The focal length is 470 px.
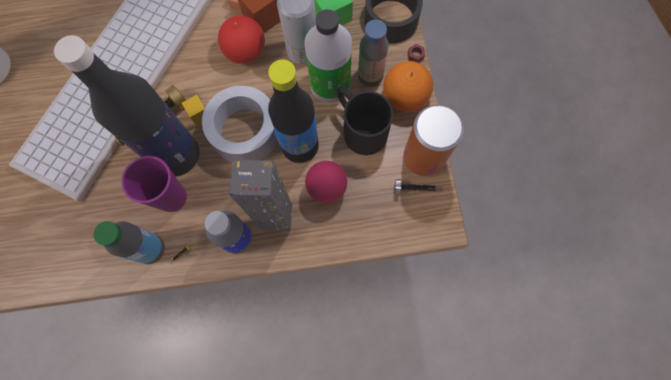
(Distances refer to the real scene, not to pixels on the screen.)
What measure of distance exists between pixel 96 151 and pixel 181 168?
142 millimetres

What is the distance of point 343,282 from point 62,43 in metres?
1.07

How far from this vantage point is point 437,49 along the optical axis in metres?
1.60

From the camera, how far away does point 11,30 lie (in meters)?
0.81

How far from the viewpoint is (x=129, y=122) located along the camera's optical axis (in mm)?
549

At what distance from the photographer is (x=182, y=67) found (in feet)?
2.58

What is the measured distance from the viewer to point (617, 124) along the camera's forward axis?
59.86 inches

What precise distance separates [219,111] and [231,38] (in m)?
0.11

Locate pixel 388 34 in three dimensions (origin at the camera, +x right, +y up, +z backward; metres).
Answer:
(0.087, 0.255, -0.766)

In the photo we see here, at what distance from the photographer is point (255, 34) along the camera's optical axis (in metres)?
0.73

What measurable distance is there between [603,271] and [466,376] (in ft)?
1.70

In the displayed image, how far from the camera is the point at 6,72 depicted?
0.78 m

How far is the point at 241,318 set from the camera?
4.516ft

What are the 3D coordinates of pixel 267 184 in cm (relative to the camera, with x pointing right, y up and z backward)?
(-7.5, 0.6, -51.4)

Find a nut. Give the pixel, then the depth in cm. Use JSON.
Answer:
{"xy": [418, 50], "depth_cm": 78.1}

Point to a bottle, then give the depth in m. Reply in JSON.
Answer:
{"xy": [130, 108], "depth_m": 0.539}

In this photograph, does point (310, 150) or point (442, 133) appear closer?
point (442, 133)

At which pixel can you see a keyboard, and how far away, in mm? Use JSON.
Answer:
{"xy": [69, 119], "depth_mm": 747}

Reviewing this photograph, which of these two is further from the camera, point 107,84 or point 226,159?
point 226,159

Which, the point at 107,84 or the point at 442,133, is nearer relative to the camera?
the point at 107,84
